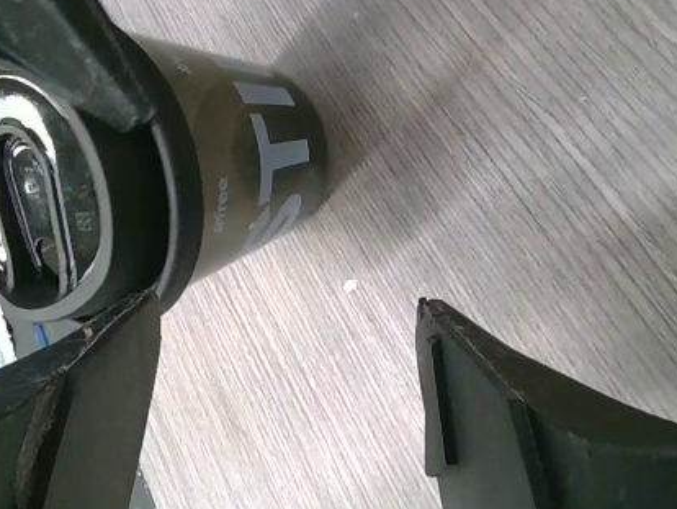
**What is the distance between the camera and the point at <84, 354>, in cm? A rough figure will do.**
Maybe 10 cm.

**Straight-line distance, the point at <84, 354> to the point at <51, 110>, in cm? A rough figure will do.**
Around 7 cm, point to point.

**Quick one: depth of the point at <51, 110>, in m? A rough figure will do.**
It's roughly 0.14 m from the lens.

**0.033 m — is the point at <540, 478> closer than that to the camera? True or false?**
false

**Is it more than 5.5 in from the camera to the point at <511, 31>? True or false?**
true

